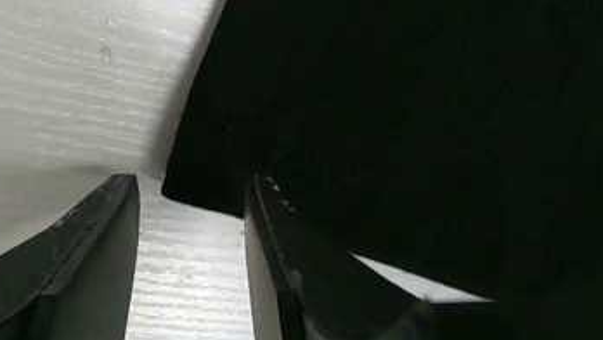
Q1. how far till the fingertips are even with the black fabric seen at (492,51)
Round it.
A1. 0.05 m.

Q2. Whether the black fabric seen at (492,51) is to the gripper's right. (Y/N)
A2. Y.

